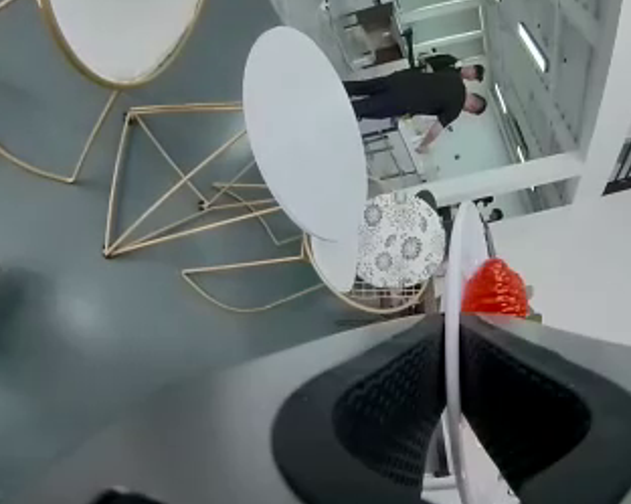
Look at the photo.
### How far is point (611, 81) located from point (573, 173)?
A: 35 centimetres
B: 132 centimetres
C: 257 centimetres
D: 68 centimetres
B

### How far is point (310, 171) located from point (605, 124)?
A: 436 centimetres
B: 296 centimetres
B

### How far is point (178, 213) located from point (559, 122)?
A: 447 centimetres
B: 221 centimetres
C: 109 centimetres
A

